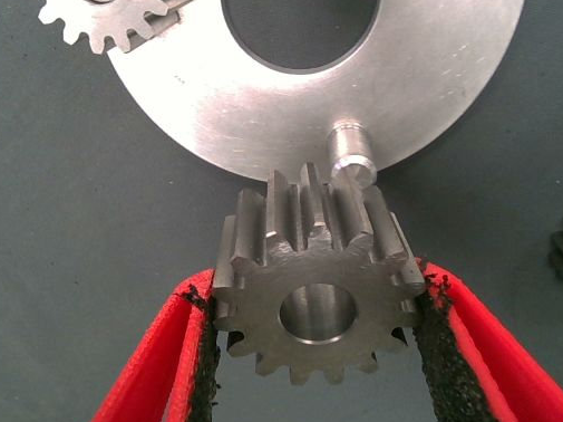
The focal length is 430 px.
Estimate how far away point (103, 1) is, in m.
0.116
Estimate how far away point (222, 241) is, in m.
0.091
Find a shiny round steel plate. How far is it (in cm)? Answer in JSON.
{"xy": [253, 117], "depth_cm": 15.5}
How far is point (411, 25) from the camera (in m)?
0.136
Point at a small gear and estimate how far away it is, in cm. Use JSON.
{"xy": [312, 267], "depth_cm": 7.7}
